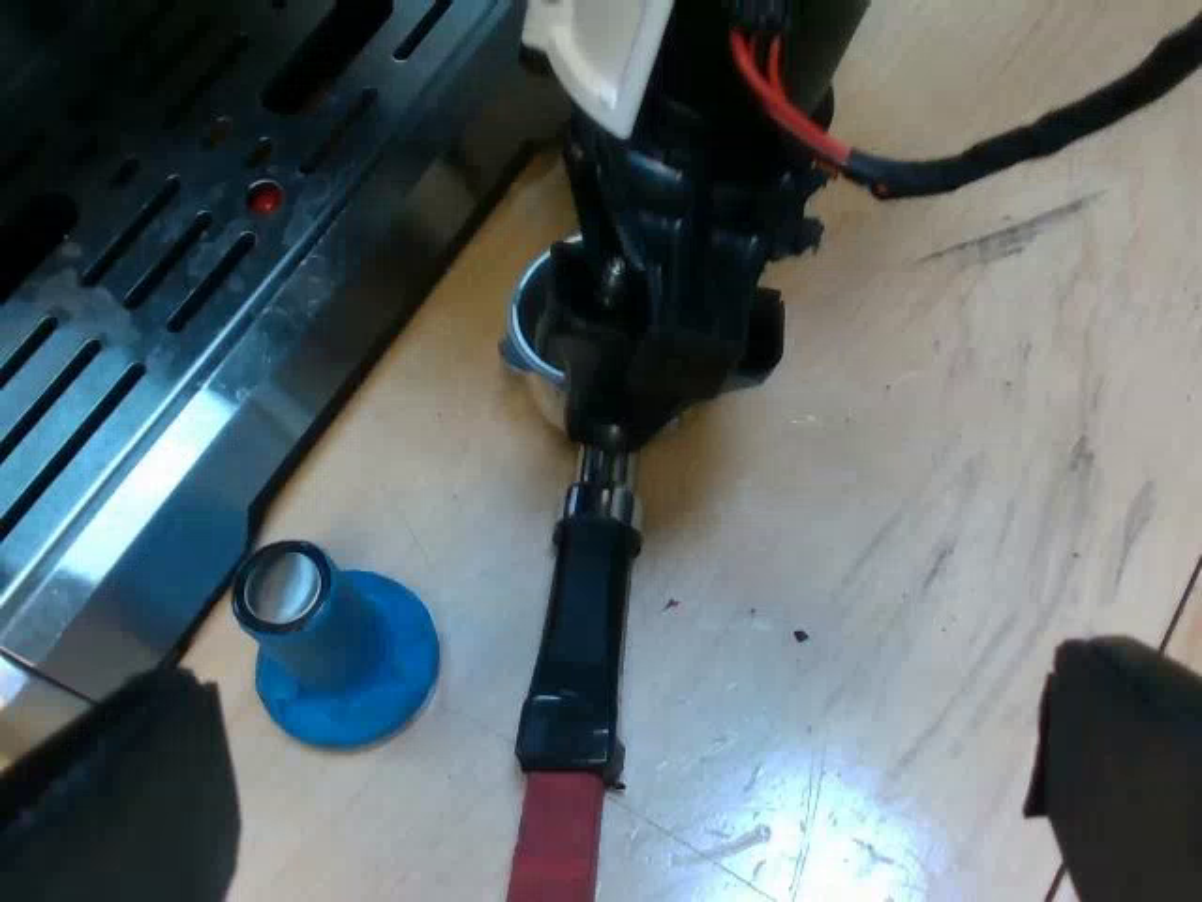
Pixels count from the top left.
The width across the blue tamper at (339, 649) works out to forty-nine millimetres.
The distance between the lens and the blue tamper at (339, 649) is two hundred eighty-six millimetres.
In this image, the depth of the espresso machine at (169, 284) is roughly three hundred twenty-one millimetres.
